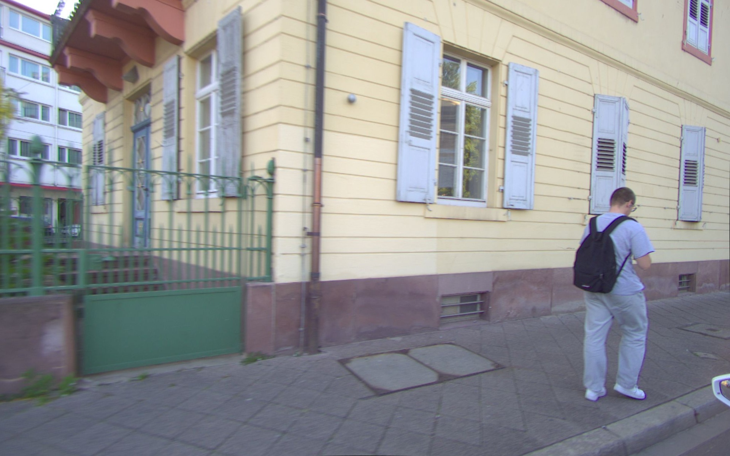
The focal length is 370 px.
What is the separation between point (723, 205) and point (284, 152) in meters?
11.8

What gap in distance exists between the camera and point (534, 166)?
592 centimetres

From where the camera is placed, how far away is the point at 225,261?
3711mm

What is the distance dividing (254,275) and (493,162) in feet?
12.0

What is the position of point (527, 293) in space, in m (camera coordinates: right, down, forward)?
(2.51, 0.94, 5.87)

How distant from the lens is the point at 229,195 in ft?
14.4

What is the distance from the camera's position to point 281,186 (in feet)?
12.7

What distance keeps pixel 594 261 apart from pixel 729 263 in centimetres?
1075

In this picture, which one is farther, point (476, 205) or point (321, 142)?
point (476, 205)

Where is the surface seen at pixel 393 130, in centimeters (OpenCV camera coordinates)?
(31, -116, 451)

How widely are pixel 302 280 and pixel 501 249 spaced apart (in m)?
3.15

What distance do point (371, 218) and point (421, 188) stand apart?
31.2 inches

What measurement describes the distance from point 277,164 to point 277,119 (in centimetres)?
44

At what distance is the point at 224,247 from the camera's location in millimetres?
4450

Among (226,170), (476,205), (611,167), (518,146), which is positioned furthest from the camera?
(611,167)

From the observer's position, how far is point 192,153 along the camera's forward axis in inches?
219

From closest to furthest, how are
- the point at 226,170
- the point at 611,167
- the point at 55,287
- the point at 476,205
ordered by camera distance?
the point at 55,287 < the point at 226,170 < the point at 476,205 < the point at 611,167

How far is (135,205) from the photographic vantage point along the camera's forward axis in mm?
7599

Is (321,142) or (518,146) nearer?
(321,142)

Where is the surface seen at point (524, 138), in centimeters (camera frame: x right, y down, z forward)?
(234, -132, 559)

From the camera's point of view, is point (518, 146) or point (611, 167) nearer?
point (518, 146)

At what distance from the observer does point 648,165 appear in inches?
303

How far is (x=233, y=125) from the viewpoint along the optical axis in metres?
4.13
